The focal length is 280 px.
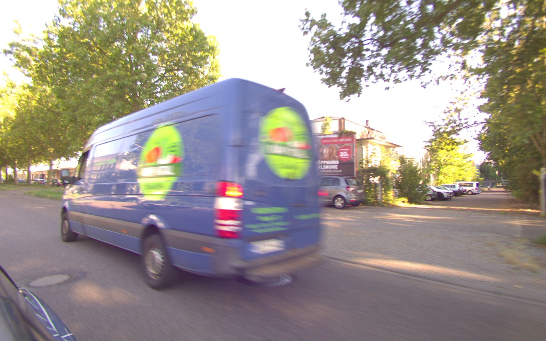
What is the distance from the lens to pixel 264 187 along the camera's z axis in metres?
2.56

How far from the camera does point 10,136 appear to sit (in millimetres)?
35045

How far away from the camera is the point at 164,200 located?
3.53m

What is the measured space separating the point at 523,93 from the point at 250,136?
37.7ft

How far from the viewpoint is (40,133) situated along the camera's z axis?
3224 centimetres

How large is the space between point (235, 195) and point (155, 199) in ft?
5.06

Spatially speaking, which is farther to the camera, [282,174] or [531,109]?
[531,109]

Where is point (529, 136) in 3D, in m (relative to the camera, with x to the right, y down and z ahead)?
(8.31, -1.01, 9.04)

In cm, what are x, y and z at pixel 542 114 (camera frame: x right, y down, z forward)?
(845, -166, 876)

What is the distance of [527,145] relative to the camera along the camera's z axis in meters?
9.21

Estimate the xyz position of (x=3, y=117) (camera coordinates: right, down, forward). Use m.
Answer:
(-28.38, -5.43, 30.33)

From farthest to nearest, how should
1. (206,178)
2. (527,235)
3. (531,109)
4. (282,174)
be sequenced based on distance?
(531,109) > (527,235) > (206,178) > (282,174)

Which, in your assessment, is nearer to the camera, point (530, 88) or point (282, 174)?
point (282, 174)

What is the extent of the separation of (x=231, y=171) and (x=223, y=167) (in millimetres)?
205

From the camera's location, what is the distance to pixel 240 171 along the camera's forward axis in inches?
108

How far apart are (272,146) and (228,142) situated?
24.8 inches

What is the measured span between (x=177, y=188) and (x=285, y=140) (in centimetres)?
167

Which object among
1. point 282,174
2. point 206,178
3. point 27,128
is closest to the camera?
point 282,174

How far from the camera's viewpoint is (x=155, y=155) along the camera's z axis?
3947 mm

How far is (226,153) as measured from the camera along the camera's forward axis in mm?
2932

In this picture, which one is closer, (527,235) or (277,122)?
(277,122)

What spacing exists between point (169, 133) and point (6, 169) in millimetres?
94022

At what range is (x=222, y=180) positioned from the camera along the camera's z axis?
9.50ft
